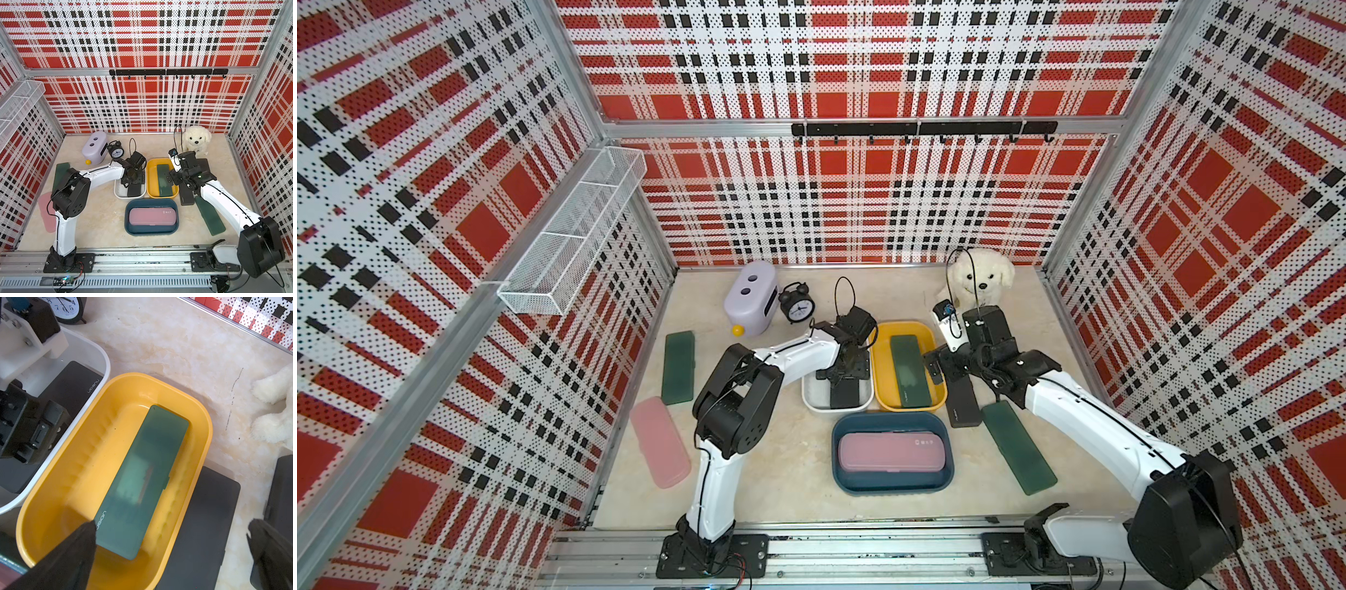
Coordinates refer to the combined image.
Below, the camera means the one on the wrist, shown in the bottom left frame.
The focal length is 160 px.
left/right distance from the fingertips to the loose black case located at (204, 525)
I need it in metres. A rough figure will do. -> right 0.05
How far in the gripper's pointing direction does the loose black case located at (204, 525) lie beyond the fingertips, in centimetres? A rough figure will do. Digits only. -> 9
